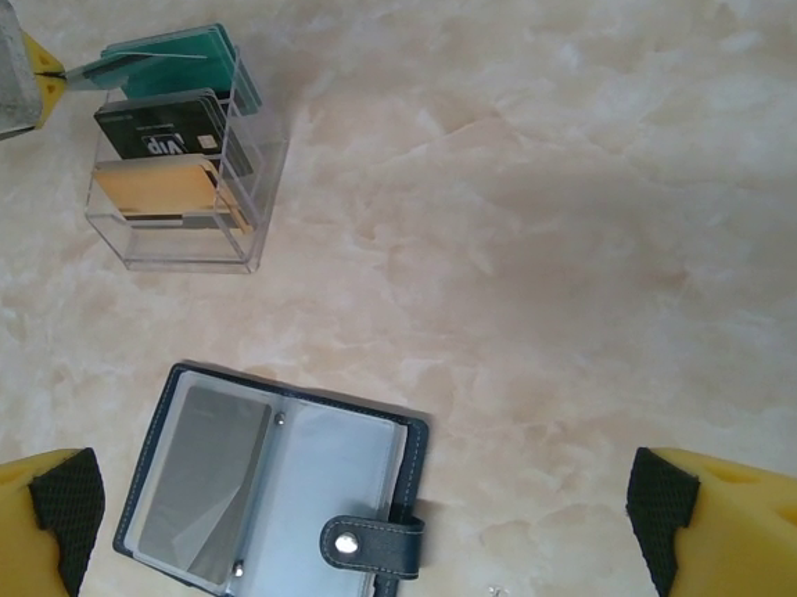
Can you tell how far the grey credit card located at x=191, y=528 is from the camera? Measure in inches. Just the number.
10.7
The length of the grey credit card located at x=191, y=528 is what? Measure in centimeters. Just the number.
8.6
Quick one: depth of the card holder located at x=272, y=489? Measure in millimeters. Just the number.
264
